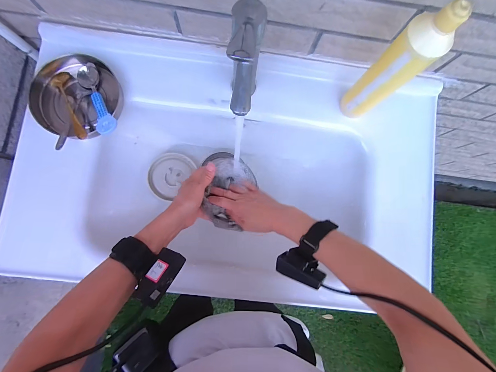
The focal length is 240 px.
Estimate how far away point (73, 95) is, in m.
0.433
